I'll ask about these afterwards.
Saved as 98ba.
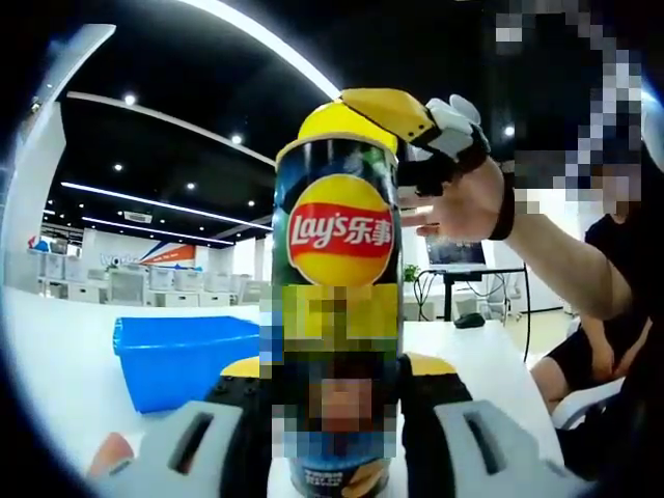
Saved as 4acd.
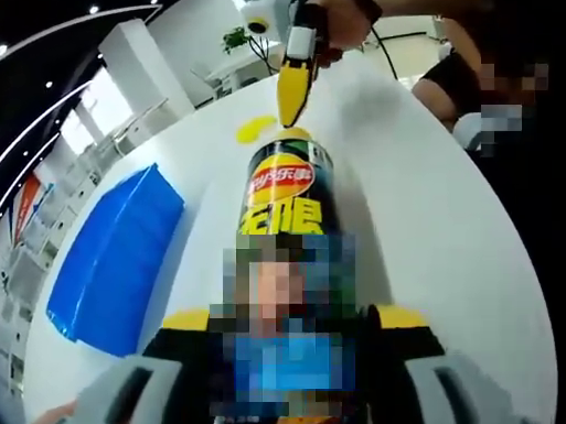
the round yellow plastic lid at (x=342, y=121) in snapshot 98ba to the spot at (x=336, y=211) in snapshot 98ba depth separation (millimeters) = 27
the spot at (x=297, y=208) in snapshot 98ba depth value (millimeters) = 85
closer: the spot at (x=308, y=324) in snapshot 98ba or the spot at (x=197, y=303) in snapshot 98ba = spot at (x=308, y=324) in snapshot 98ba
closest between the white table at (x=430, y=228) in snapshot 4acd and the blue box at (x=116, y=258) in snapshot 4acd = white table
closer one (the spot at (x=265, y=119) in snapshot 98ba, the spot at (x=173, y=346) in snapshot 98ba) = spot at (x=173, y=346) in snapshot 98ba
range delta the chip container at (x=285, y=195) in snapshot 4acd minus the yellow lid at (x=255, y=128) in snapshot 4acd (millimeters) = -256
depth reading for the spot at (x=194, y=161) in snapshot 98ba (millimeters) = 2926
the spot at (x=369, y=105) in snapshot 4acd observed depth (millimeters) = 281
